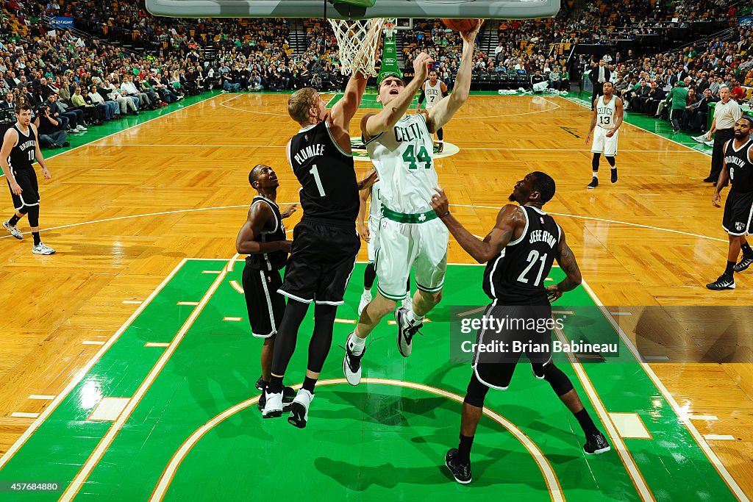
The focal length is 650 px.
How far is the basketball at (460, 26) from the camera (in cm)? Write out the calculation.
Edge pixels: (442, 22), (478, 22)
Real size ≈ 23.5 cm
Size in the image = 478 - 442 = 36 px
Depth = focal length · real size / size in the image = 650 · 23.5 / 36 = 424.3 cm
